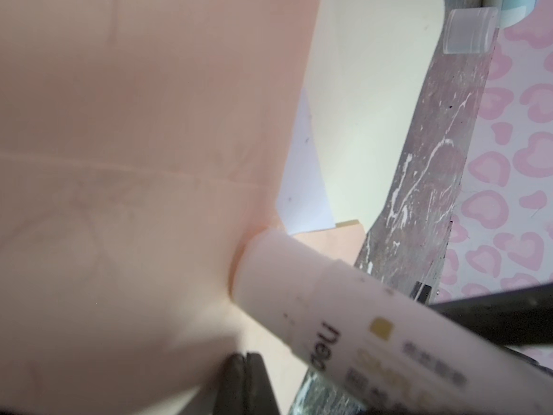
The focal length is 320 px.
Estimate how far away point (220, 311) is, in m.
0.083
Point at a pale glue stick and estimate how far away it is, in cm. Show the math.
Pixel: (404, 360)
Opposite edges: (401, 407), (449, 320)
Span in the image = √((449 − 401)² + (407 − 320)²) = 99 px
True span ≈ 1.9 cm
Depth = focal length × true span / span in the image = 320 × 1.9 / 99 = 6.1 cm
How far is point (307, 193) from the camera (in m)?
0.105
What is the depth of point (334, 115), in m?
0.107
